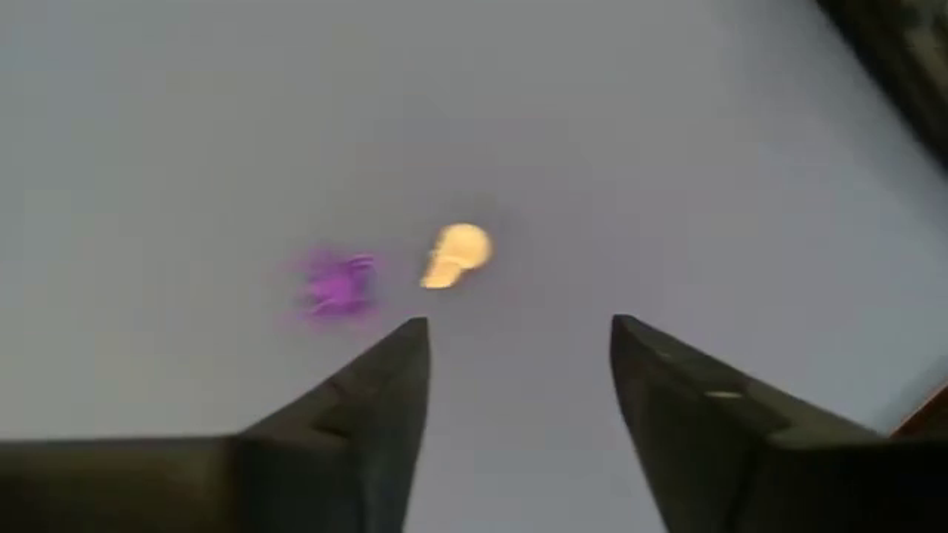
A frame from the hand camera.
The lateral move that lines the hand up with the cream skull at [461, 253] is 0.014 metres left.
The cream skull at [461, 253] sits 0.158 metres from the camera.
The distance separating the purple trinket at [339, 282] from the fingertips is 0.076 metres.
